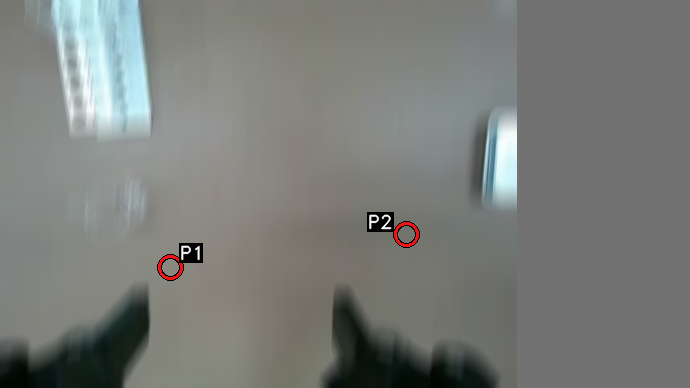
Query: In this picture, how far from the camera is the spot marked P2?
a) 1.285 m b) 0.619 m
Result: b
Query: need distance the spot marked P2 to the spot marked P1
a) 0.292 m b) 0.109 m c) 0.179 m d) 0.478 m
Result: d
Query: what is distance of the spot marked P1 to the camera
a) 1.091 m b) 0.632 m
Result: b
